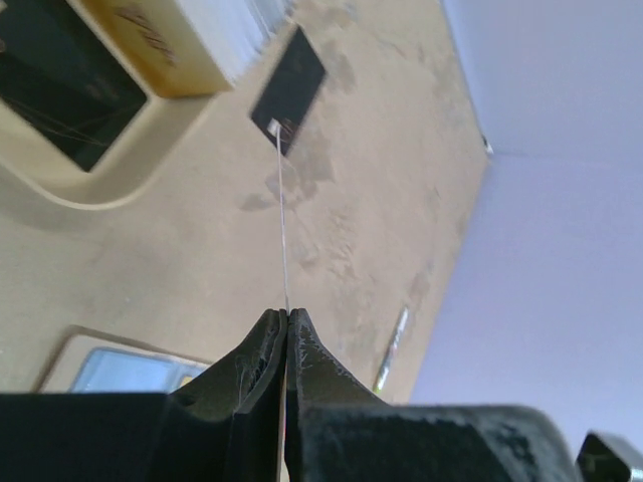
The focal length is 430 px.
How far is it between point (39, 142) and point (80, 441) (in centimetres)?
20.4

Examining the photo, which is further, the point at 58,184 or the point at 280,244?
the point at 280,244

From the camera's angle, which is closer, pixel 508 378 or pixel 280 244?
pixel 280 244

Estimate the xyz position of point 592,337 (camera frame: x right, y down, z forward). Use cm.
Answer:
(43.8, 15.7, 70.2)

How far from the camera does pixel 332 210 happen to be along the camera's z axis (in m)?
0.418

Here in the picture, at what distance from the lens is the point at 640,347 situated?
2.198 ft

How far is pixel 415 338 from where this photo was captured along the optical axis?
723 mm

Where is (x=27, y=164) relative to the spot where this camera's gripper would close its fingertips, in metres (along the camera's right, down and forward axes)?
(-0.120, -0.061, 0.041)

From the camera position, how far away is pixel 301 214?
37.9 centimetres

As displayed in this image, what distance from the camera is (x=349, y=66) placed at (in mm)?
389

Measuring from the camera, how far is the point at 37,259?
0.677 ft

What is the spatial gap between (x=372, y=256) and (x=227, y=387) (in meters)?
0.444

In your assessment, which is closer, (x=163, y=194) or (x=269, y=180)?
(x=163, y=194)

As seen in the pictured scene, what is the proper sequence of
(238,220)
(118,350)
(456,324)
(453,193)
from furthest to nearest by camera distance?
(456,324) → (453,193) → (238,220) → (118,350)

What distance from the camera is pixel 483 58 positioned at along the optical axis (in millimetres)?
629

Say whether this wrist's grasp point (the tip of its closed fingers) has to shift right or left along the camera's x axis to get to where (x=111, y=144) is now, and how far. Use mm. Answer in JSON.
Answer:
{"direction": "left", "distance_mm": 96}

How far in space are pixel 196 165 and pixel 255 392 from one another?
22.2 centimetres

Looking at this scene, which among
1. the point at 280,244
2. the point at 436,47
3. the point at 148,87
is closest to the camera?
the point at 148,87

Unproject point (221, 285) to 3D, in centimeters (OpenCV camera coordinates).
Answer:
(-7.4, 3.3, 31.5)

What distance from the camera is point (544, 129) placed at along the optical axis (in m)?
0.739

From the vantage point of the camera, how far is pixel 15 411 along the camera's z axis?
31mm

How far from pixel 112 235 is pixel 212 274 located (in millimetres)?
84

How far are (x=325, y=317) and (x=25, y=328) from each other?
11.35 inches

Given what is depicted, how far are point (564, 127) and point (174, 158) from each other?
2.242 feet

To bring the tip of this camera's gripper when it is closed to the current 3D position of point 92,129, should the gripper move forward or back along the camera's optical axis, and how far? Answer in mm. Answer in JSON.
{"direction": "forward", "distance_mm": 60}

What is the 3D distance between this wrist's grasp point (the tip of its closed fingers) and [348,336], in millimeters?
372

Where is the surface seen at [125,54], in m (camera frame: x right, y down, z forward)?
(-0.097, -0.092, 0.210)
